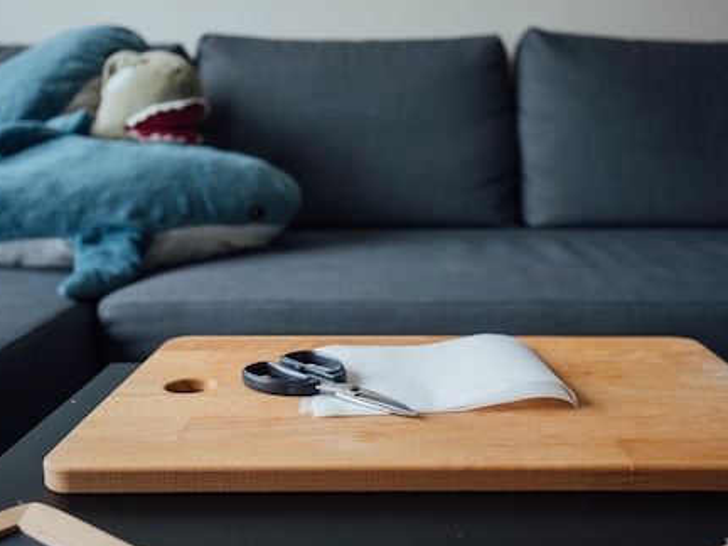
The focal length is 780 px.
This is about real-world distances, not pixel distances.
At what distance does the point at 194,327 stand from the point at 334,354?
18.1 inches

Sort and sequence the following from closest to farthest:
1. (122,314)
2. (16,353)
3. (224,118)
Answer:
(16,353) < (122,314) < (224,118)

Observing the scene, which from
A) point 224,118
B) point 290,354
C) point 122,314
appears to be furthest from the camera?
point 224,118

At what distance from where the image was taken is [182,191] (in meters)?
1.37

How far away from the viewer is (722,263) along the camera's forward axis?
1291 mm

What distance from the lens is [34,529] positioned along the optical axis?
47cm

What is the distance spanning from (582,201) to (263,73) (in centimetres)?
78

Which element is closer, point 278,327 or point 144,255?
point 278,327

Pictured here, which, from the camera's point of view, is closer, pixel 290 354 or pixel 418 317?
pixel 290 354

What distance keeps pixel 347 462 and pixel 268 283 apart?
708 millimetres

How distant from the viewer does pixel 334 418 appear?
600 mm

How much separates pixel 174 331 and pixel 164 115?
56cm

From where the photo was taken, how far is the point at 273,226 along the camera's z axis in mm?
1464

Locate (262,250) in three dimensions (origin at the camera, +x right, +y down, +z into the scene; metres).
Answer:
(-0.19, -0.04, 1.48)

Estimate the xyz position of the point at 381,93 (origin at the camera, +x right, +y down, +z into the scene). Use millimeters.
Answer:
(41, -408, 1774)

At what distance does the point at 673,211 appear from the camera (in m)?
1.71

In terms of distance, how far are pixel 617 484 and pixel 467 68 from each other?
1428mm

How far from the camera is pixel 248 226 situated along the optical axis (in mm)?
1424

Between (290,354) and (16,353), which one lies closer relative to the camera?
(290,354)

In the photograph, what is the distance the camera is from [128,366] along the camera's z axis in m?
0.82

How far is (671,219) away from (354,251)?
0.77 meters

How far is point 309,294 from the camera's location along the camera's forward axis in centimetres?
116

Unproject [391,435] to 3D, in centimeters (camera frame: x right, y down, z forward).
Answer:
(2, 12, 57)
